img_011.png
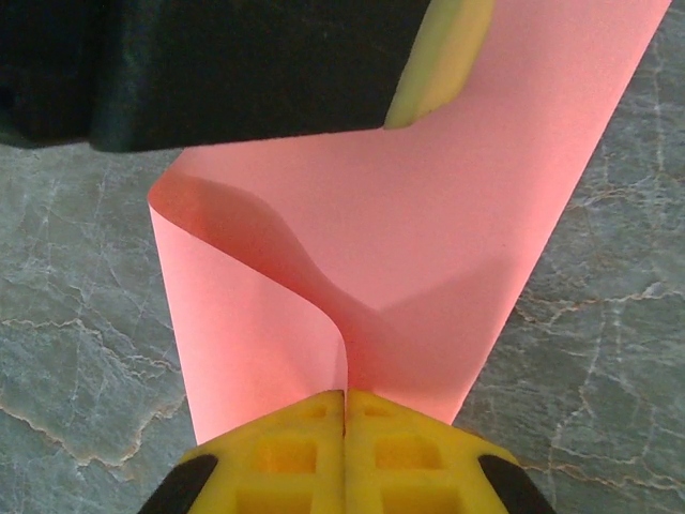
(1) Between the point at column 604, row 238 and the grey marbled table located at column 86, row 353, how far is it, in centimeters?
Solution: Approx. 14.8 cm
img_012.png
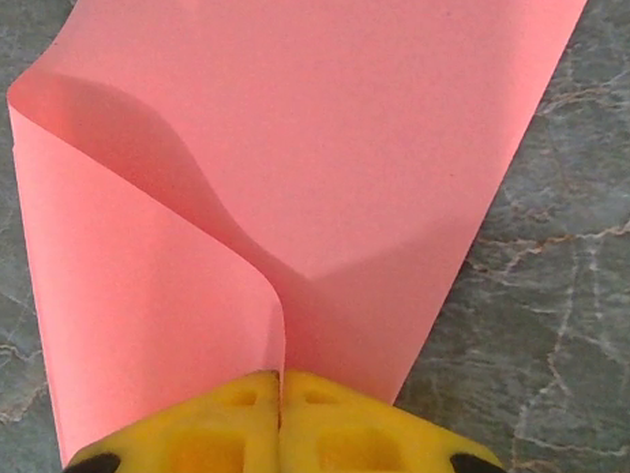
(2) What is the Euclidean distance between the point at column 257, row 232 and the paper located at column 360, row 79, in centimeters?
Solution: Approx. 3.4 cm
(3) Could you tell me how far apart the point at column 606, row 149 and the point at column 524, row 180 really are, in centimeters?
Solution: Approx. 1.3 cm
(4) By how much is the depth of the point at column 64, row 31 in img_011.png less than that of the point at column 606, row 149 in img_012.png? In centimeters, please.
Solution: 4.3 cm
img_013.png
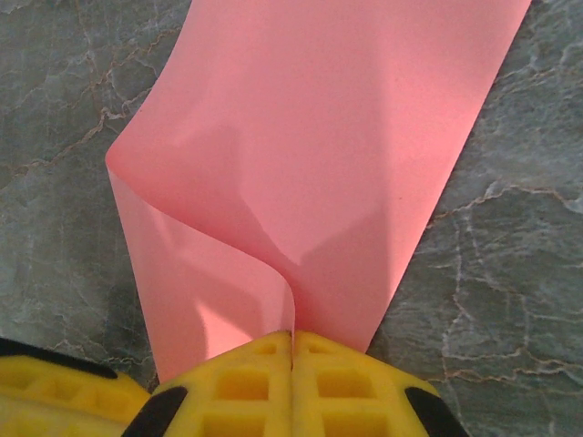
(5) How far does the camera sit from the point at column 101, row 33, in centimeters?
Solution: Approx. 14.1 cm
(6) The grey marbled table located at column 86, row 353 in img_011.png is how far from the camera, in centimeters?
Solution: Approx. 13.1 cm
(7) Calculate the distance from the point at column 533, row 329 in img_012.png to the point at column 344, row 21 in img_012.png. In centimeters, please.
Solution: Approx. 6.3 cm
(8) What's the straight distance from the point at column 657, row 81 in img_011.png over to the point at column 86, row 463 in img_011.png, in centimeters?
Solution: Approx. 18.1 cm
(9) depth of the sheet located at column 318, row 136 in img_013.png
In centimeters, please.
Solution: Approx. 9.4 cm
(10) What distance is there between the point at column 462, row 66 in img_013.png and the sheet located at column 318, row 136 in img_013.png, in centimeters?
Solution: Approx. 3.7 cm
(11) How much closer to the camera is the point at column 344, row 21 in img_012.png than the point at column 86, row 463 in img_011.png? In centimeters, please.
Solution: 3.0 cm
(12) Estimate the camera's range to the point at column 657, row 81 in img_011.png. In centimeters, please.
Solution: Approx. 8.8 cm
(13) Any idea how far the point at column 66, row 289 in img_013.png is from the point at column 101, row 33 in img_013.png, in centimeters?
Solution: Approx. 10.3 cm
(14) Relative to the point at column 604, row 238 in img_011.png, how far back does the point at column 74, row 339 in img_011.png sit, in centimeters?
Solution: Approx. 4.5 cm
